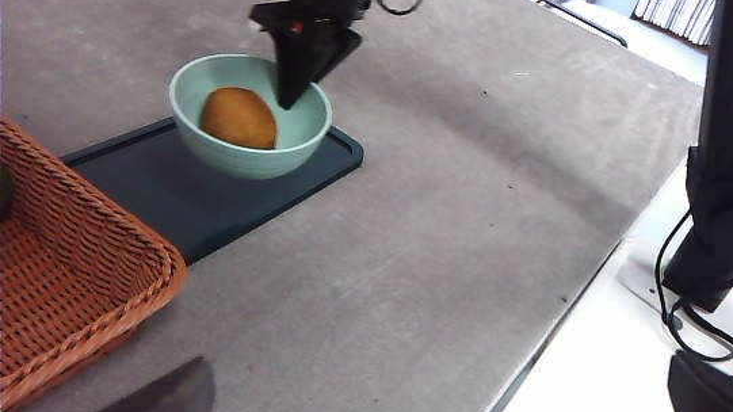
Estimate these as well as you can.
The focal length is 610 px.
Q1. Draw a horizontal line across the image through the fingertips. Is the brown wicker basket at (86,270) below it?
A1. no

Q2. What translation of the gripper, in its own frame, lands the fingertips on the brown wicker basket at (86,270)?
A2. left: 25.9 cm, down: 11.7 cm, forward: 30.1 cm

